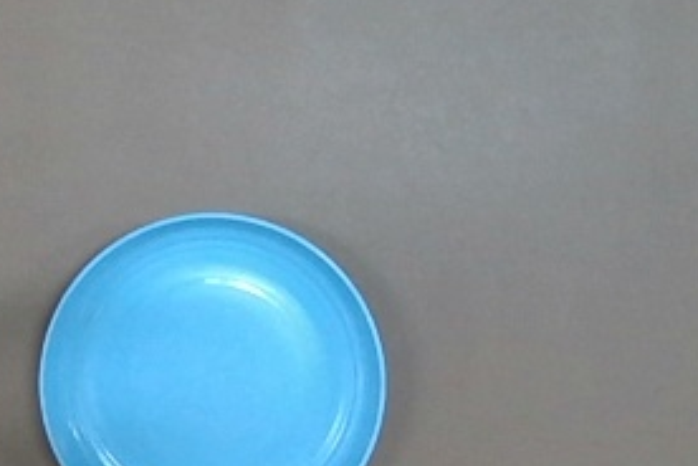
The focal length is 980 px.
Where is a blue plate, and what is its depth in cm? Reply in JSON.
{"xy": [213, 353], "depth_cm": 57.5}
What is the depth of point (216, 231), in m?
0.560
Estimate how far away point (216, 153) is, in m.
0.569
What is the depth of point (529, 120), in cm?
56.4
